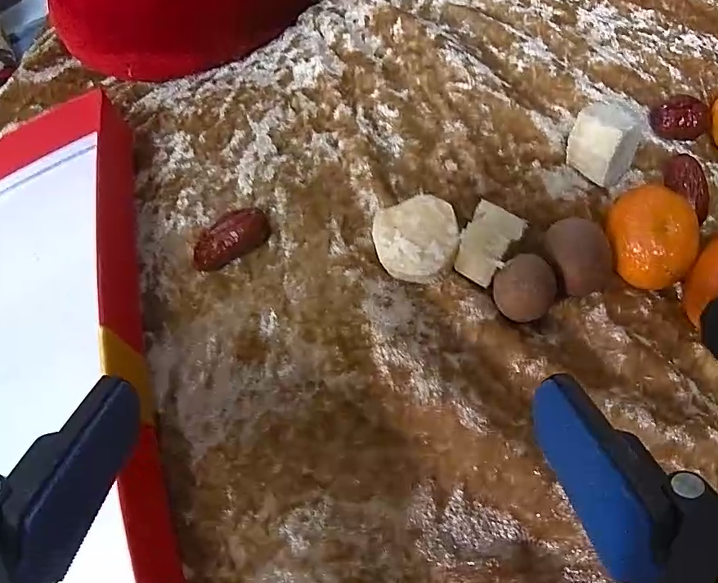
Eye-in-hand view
**Question:** Point to the red-rimmed tray.
**Answer:** (119, 224)

